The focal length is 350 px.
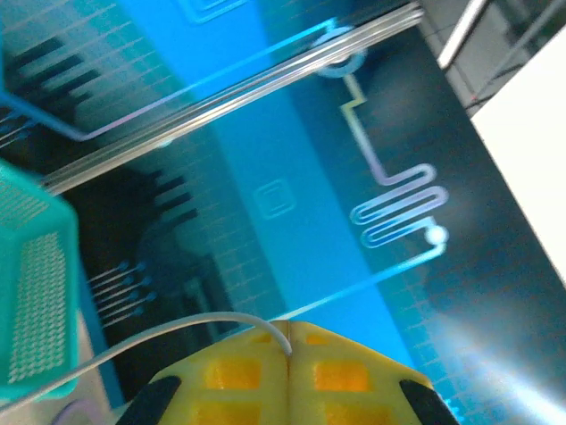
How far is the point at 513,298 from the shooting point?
67.4cm

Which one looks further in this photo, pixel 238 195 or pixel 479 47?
pixel 479 47

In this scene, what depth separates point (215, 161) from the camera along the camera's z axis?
806 mm

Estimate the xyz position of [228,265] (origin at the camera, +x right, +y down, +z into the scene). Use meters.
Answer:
(-0.119, 0.117, 0.768)

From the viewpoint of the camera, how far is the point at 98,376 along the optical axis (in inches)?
27.61

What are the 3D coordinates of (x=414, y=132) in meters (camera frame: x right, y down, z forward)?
(0.284, -0.173, 0.747)

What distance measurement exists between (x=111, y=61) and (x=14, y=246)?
1.249 ft

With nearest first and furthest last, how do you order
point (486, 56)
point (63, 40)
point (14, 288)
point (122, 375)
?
point (63, 40) → point (14, 288) → point (122, 375) → point (486, 56)

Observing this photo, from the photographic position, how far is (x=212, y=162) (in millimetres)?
806

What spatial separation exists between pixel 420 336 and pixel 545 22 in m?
2.25

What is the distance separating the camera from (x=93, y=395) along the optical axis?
0.67 metres

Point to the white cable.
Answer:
(176, 328)

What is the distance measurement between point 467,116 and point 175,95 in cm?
62.7

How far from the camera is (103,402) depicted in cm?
68.3

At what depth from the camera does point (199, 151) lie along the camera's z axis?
814mm

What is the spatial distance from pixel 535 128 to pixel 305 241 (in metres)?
2.01

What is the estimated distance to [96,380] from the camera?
2.268 ft

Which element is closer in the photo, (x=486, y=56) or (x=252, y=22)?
(x=252, y=22)
